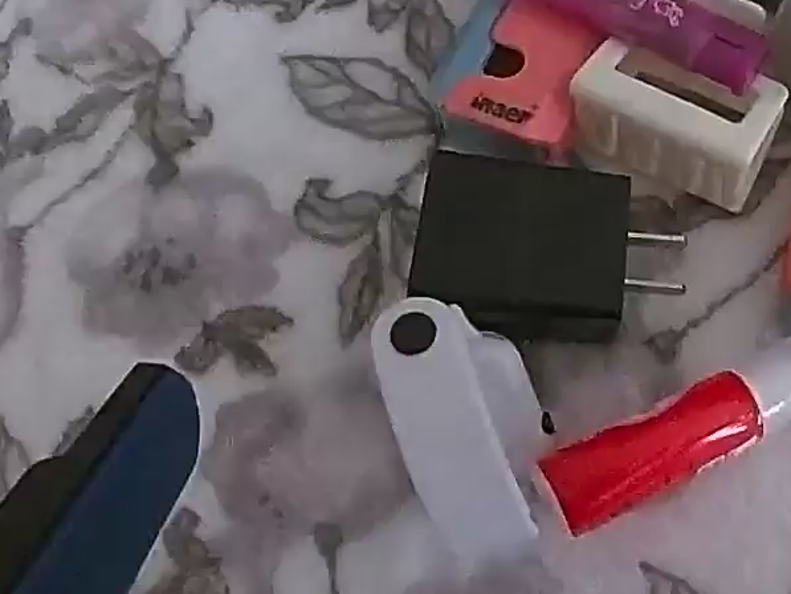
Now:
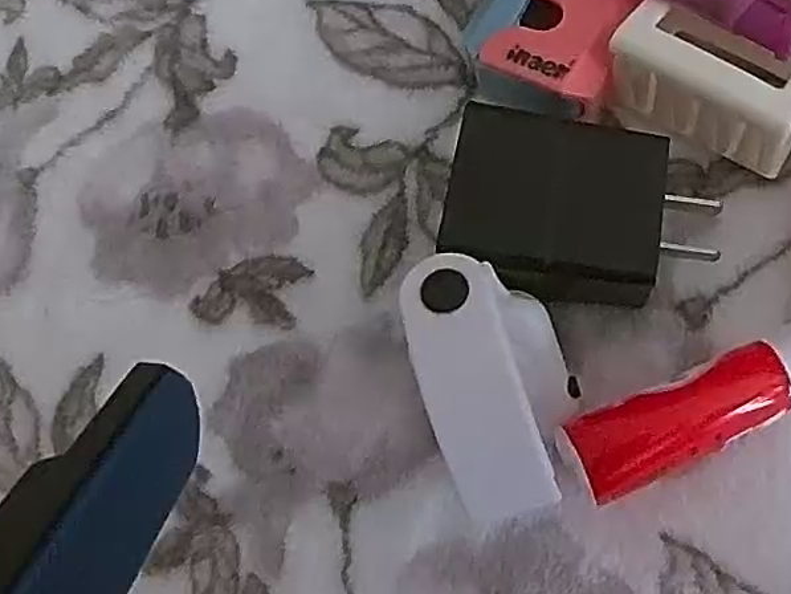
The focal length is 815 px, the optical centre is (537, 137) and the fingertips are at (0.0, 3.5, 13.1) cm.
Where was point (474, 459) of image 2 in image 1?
[450, 498]
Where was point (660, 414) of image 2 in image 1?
[633, 445]
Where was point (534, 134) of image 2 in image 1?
[500, 179]
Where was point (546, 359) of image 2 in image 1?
[519, 398]
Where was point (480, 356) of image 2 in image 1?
[451, 396]
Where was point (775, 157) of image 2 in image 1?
[737, 190]
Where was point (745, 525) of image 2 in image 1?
[724, 551]
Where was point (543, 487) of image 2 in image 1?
[520, 522]
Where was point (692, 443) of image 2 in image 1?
[666, 472]
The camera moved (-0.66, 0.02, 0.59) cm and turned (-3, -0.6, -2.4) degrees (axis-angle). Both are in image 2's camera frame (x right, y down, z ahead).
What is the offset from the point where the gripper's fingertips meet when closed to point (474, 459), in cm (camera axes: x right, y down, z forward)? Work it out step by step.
In image 1: (450, 498)
Lens distortion: too large to triangulate
Estimated depth ≈ 14.8 cm
Right of the camera ≈ -1.2 cm
Down from the camera ≈ 6.2 cm
Offset = (right, down, depth) − fingertips = (-1.2, 6.2, 14.8) − (0.0, 3.5, 13.1) = (-1.2, 2.7, 1.7) cm
If I closed now, would that point be between the fingertips? no
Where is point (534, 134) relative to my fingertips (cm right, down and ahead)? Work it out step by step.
In image 1: (500, 179)
Lens distortion: small
Without the rotation = (500, 179) rotated by (3, 0.6, 2.4) degrees = (508, 135)
Parallax in x = 508 − 534 = -26 px
Pixels from centre = 508 − 537 = -29 px
Depth = (focal length × move right − pixels from centre × move ahead) / parallax = (815 × (-0.66) − (-29) × 0.59) / (-26) = (-537.9 − (-17.11)) / (-26) = -520.79 / (-26) = 20.0 cm
Right of the camera = (x − centre x) × depth / focal length = (534 − 537) × 20.0 / 815 = -0.1 cm
Down from the camera = (y − centre y) × depth / focal length = (134 − 137) × 20.0 / 815 = -0.1 cm
Offset = (right, down, depth) − fingertips = (-0.1, -0.1, 20.0) − (0.0, 3.5, 13.1) = (-0.1, -3.6, 6.9) cm
If I closed now, would that point be between the fingertips? no
